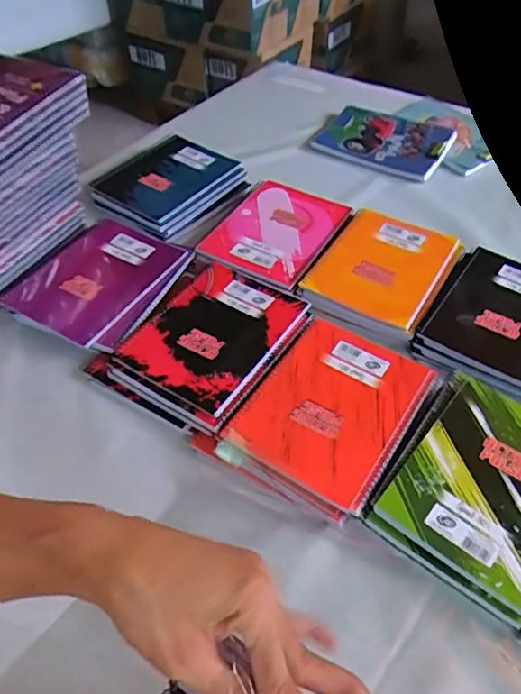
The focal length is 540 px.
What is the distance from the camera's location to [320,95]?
115.8cm

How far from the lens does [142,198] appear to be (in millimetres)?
830

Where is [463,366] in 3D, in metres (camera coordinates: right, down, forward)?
(0.238, 0.023, 0.626)

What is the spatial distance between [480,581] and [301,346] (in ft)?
0.973

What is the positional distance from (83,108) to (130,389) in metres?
0.373

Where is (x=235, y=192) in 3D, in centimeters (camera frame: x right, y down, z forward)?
(-4.1, -25.6, 88.5)

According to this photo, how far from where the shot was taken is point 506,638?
0.460 metres

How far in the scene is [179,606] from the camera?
0.764 feet

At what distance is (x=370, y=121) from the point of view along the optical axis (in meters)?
1.024

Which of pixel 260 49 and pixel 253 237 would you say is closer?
pixel 253 237

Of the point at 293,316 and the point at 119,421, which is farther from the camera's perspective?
the point at 293,316

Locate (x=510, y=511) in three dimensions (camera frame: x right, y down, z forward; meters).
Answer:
(0.230, 0.151, 0.493)

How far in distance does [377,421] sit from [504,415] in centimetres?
13.7

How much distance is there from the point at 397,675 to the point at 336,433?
21.5 cm

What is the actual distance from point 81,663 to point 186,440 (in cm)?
21.8

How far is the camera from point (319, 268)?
0.717 m

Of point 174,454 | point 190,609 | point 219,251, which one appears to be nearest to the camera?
point 190,609

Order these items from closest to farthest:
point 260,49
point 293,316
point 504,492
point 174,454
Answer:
point 504,492 → point 174,454 → point 293,316 → point 260,49

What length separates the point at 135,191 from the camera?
32.49 inches

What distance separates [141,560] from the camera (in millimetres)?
240

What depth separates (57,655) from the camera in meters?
0.444

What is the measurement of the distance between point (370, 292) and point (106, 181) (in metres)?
0.475
